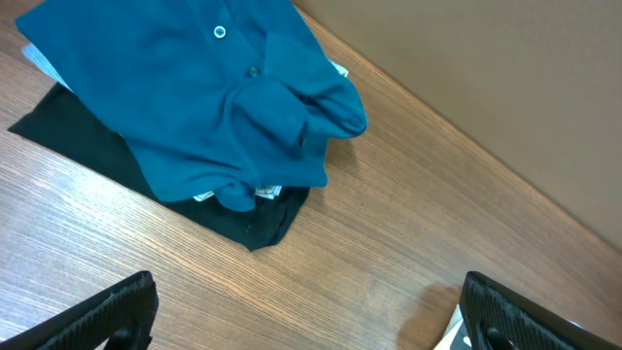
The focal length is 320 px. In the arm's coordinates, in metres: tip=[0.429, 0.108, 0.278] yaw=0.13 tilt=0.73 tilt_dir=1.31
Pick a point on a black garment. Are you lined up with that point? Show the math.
Black garment: pixel (59, 125)
Going straight down, the gripper lands at: (226, 253)
Error right in the image ≈ -0.177 m
Error up in the image ≈ 0.128 m
Image right, in the arm's axes = (cos(yaw), sin(yaw)) = (cos(0.13), sin(0.13)) = (0.992, 0.130)
Image up, in the arm's axes = (-sin(yaw), cos(yaw)) = (-0.130, 0.992)
Move = error right · image right + error up · image up = -0.177 · (0.992, 0.130) + 0.128 · (-0.130, 0.992) = (-0.192, 0.104) m
Goal = tip + move = (0.429, 0.108) + (-0.192, 0.104) = (0.237, 0.212) m
Distance to move = √((-0.192)² + 0.104²) = 0.218 m
Lined up (within 0.02 m)? 0.218 ≥ 0.02, so no
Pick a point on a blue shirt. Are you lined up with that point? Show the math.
Blue shirt: pixel (204, 76)
Going straight down, the gripper lands at: (226, 253)
Error right in the image ≈ -0.038 m
Error up in the image ≈ 0.161 m
Image right, in the arm's axes = (cos(yaw), sin(yaw)) = (cos(0.13), sin(0.13)) = (0.992, 0.130)
Image up, in the arm's axes = (-sin(yaw), cos(yaw)) = (-0.130, 0.992)
Move = error right · image right + error up · image up = -0.038 · (0.992, 0.130) + 0.161 · (-0.130, 0.992) = (-0.059, 0.155) m
Goal = tip + move = (0.429, 0.108) + (-0.059, 0.155) = (0.370, 0.263) m
Distance to move = √((-0.059)² + 0.155²) = 0.166 m
Lined up (within 0.02 m)? 0.166 ≥ 0.02, so no
